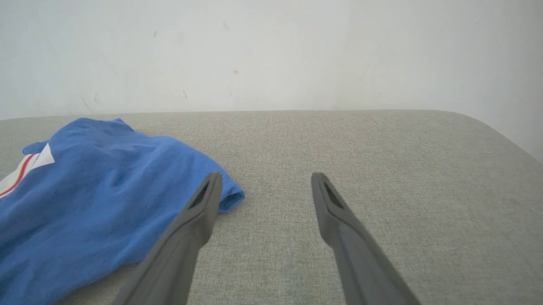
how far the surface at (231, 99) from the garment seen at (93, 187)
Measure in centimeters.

38.8 centimeters

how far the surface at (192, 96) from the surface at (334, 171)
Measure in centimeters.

40.4 centimeters

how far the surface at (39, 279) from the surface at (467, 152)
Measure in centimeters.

43.8 centimeters

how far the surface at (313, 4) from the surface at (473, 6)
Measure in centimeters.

29.0 centimeters

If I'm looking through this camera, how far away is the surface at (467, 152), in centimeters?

28.8 centimeters

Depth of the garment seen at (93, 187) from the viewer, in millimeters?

168 millimeters

